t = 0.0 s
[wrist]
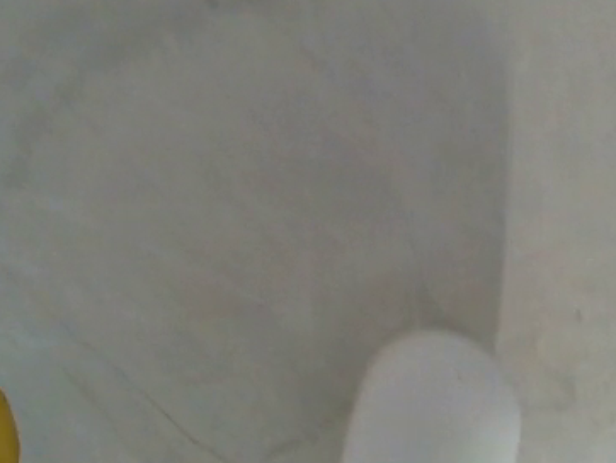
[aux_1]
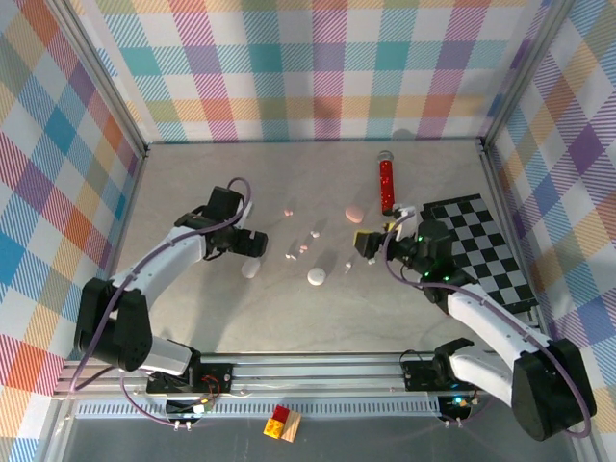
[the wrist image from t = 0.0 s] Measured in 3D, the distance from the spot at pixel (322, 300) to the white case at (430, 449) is 2.0 inches.
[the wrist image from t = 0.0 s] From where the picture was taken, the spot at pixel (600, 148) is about 7.2 inches away.
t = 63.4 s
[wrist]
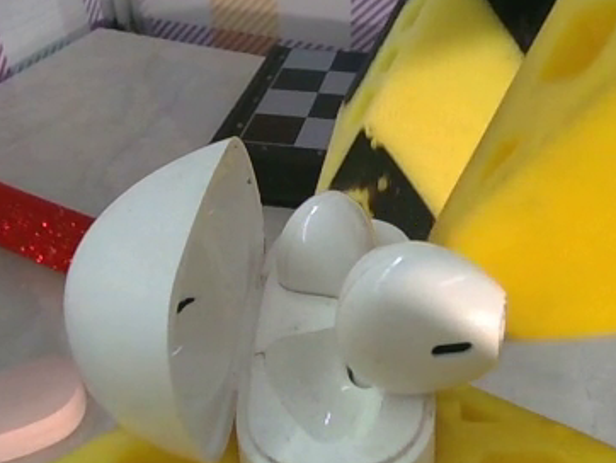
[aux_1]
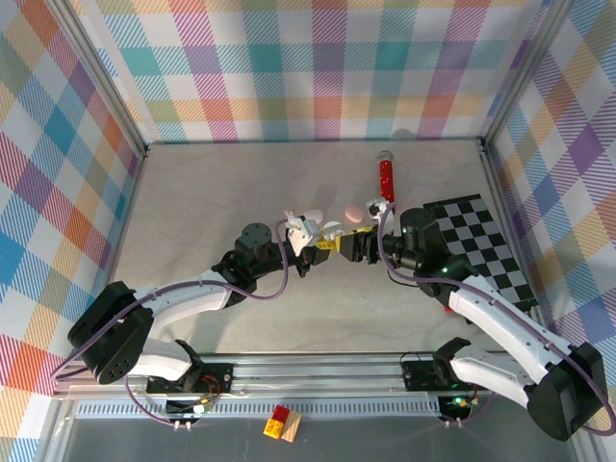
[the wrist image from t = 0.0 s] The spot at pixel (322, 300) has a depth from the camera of 7.4 inches.
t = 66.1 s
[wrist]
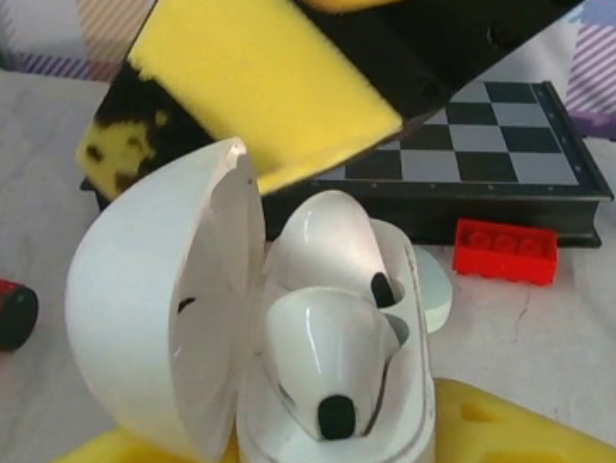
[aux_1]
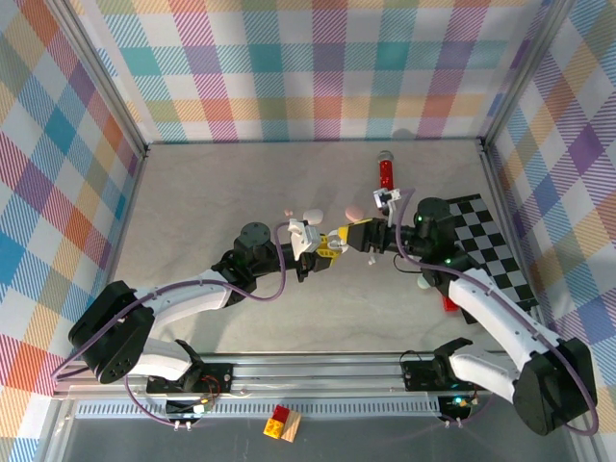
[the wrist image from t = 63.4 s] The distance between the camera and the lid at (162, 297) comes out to 2.4 inches.
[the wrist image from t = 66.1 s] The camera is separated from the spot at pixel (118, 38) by 29.0 inches.
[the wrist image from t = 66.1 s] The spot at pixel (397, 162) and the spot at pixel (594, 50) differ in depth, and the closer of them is the spot at pixel (397, 162).
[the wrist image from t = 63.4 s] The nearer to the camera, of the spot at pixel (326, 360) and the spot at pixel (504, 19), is the spot at pixel (326, 360).
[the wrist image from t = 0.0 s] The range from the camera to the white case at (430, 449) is 7.5 inches.
